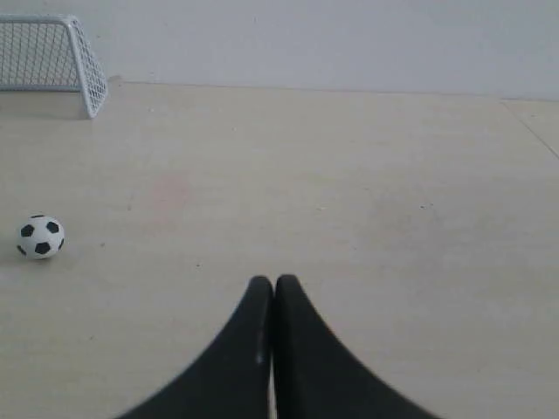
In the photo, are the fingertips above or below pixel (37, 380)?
above

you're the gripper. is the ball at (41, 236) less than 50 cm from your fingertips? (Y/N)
Y

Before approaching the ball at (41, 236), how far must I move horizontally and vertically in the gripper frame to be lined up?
18.3 cm to the left / 8.0 cm down

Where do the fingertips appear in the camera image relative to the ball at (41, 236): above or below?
below

